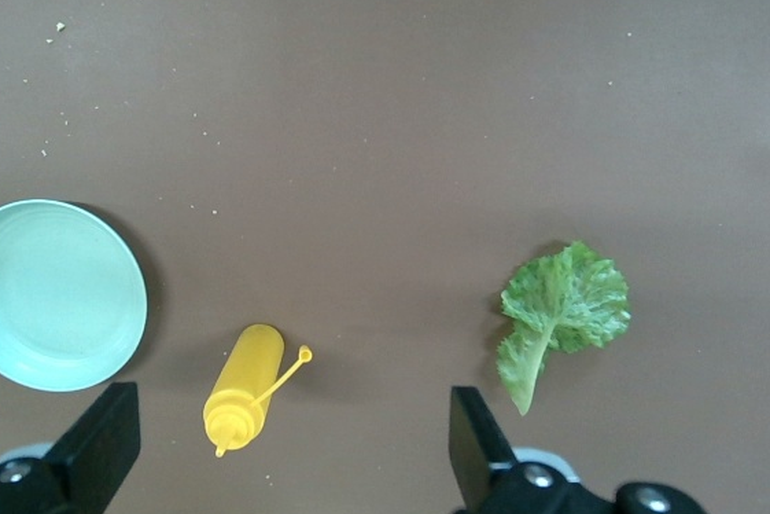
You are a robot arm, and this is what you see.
Which horizontal direction in the frame leads the yellow squeeze bottle @ (235,411) to the lettuce @ (564,298)? Right
The yellow squeeze bottle @ (235,411) won't move. To reach it, does the lettuce @ (564,298) go up or down in the image? Down
Would the gripper fingertips undershoot the yellow squeeze bottle @ (235,411) given a forward move of 40 centimeters? (yes/no) No
Does a 80 centimeters forward stroke of the gripper carry the fingertips past the lettuce @ (564,298)? (yes/no) Yes
